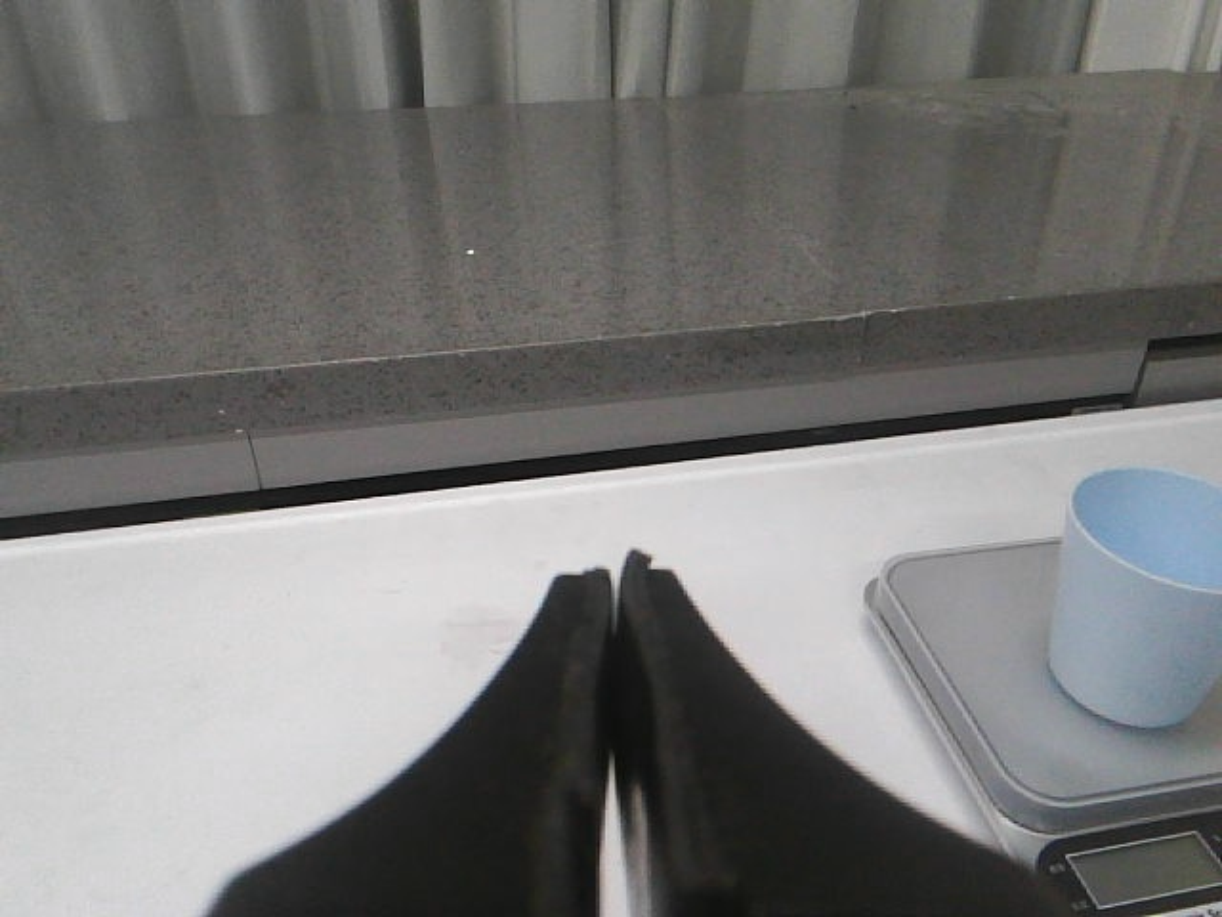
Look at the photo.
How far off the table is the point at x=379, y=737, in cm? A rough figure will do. About 0 cm
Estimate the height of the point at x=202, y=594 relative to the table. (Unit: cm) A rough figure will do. About 0 cm
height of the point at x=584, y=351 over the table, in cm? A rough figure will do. About 9 cm
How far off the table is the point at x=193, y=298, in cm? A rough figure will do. About 9 cm
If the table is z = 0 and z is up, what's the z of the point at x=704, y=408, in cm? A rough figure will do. About 3 cm
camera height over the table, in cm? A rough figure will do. About 33 cm
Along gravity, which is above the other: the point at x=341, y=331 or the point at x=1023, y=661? The point at x=341, y=331
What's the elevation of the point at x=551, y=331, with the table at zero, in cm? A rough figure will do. About 9 cm
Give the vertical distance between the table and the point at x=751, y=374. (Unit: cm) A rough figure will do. About 6 cm
